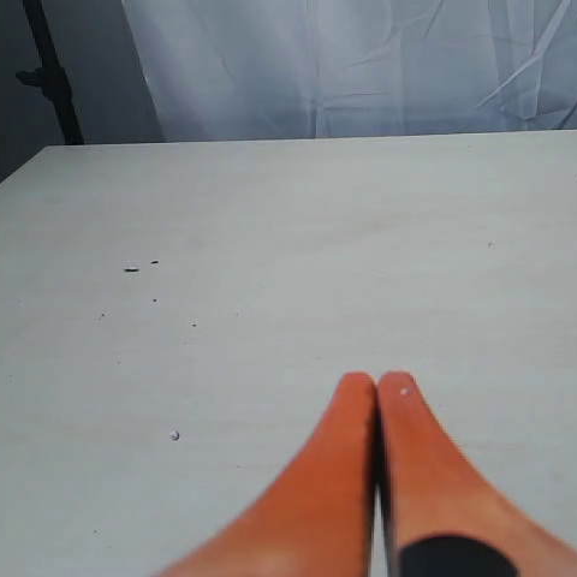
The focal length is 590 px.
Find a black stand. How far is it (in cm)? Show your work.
Location: (53, 72)
Edge pixels: (22, 82), (63, 68)
Size in pixels = √((63 − 22)² + (82 − 68)²) = 43 px
Physical size ≈ 5.0 cm
Distance = focal length × physical size / size in pixels = 590 × 5.0 / 43 = 68.6 cm
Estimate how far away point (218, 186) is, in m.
0.584
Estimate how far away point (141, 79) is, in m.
0.683
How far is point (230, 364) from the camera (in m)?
0.373
